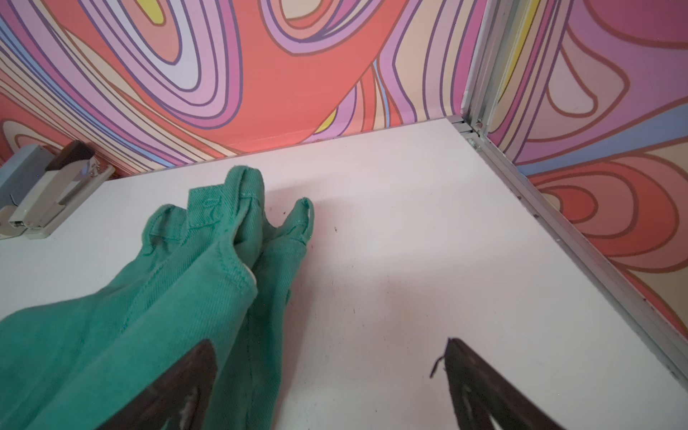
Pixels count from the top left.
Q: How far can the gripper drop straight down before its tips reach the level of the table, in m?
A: 0.108 m.
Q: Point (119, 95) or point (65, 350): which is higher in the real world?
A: Point (119, 95).
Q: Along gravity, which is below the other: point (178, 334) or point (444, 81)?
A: Point (444, 81).
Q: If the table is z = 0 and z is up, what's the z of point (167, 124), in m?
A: 0.053 m.
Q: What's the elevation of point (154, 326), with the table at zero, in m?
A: 0.103 m.
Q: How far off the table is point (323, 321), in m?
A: 0.000 m.
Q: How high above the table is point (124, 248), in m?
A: 0.000 m.
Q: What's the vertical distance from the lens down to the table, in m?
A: 0.211 m.
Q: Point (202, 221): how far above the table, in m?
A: 0.070 m.
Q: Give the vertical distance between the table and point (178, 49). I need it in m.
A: 0.145 m.
